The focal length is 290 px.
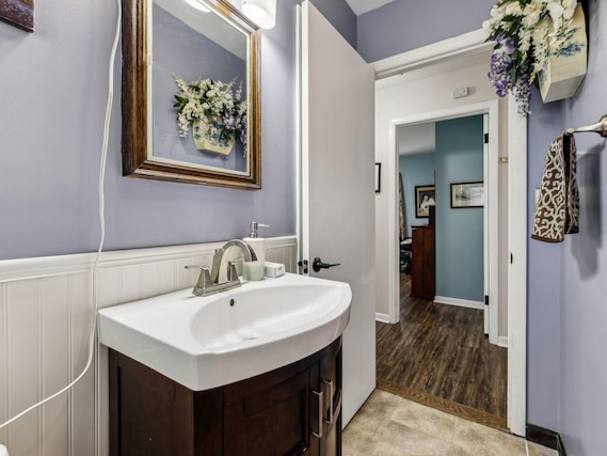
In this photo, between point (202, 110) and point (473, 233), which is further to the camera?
point (473, 233)

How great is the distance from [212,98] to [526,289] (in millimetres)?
1694

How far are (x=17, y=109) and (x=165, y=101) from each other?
35 centimetres

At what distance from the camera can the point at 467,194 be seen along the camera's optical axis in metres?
3.45

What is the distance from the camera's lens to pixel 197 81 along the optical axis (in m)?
1.01

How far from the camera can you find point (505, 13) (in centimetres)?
116

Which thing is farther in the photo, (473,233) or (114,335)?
(473,233)

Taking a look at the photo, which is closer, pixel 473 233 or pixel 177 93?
pixel 177 93

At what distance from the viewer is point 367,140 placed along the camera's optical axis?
179 cm

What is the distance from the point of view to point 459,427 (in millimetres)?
1521

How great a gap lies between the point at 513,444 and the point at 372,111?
195 centimetres

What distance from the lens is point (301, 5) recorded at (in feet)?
4.26

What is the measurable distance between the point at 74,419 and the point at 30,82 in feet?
2.71

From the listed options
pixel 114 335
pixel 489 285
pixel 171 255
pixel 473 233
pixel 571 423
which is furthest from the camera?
pixel 473 233

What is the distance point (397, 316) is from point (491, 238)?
120 centimetres

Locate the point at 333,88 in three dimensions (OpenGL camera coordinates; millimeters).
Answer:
(152, 708, -1472)

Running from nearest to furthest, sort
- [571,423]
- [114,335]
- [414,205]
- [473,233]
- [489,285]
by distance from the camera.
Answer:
1. [114,335]
2. [571,423]
3. [489,285]
4. [473,233]
5. [414,205]

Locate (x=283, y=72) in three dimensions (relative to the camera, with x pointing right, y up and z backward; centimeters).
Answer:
(-9, 74, -138)

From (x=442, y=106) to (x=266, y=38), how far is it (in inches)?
83.7

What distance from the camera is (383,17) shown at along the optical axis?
1.87 meters

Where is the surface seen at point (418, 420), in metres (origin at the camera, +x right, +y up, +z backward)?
(0.63, -1.05, -1.59)

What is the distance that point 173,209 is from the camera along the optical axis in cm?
96

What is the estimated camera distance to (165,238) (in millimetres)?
935
